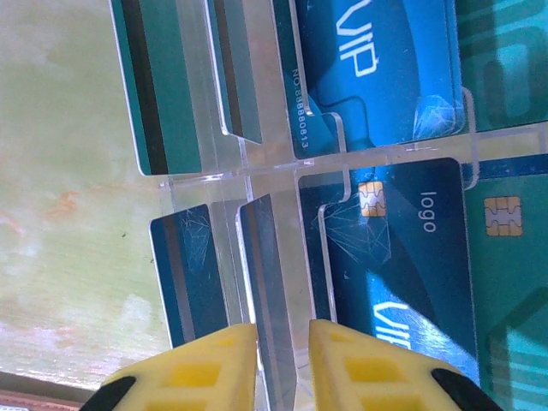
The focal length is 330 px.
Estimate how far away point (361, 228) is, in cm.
10.8
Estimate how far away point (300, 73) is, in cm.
11.2
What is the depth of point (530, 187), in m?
0.09
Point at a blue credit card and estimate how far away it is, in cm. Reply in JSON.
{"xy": [395, 239], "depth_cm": 10.1}
